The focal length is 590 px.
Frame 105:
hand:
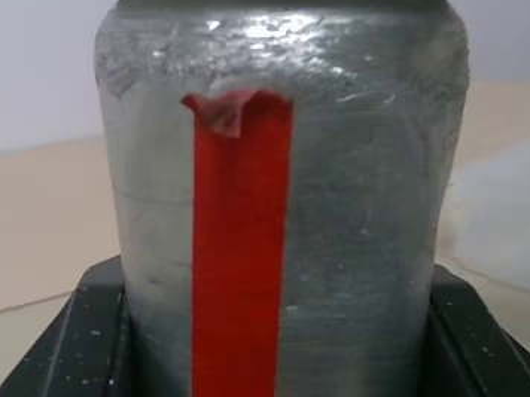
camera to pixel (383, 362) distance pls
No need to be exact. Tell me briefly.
Estimated at 7 centimeters.
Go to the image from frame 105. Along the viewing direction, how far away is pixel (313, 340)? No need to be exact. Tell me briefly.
6 centimeters.
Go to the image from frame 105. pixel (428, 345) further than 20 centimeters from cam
No.
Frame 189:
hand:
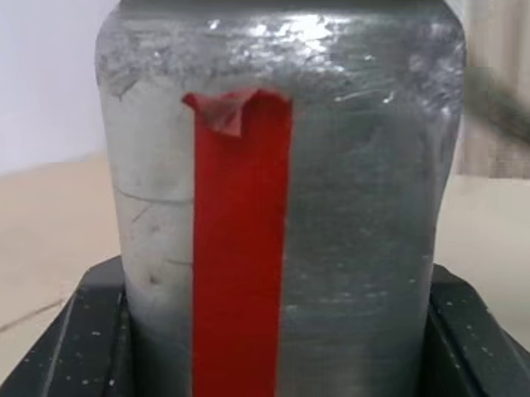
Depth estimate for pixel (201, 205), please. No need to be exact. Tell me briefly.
Estimated at 6 centimeters.
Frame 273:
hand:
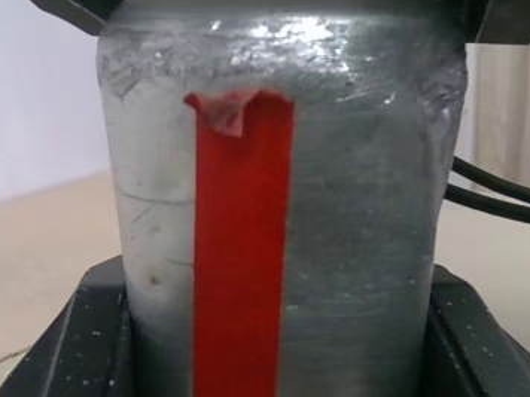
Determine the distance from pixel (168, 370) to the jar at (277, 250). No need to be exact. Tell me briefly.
~2 centimeters
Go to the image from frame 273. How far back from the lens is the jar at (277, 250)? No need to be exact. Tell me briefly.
Maybe 6 centimeters.
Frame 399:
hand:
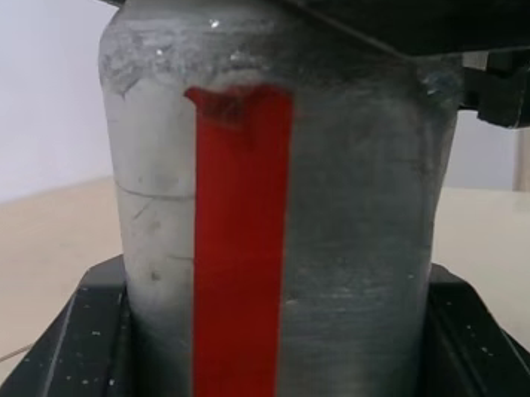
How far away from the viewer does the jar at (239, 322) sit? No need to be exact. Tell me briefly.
About 6 centimeters from the camera.
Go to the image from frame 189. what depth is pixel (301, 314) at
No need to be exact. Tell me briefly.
About 6 centimeters.
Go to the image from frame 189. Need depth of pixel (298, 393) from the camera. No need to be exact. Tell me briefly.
It's about 7 centimeters away.
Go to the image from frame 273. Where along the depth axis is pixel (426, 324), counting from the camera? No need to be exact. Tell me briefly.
I'd say 7 centimeters.
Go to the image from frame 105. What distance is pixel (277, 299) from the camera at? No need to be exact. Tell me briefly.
Depth: 6 centimeters.
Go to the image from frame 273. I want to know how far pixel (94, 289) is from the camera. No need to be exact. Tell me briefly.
Its depth is about 7 centimeters.
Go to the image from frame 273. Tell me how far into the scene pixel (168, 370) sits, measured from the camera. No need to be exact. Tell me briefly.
Around 7 centimeters.
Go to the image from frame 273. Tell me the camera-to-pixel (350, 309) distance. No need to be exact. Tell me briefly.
Estimated at 6 centimeters.
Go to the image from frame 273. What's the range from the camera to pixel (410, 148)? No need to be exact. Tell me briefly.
6 centimeters from the camera.
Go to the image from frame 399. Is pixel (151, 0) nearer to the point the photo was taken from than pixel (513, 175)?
Yes.
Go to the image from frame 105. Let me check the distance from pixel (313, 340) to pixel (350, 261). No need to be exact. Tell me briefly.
I get 1 centimeter.
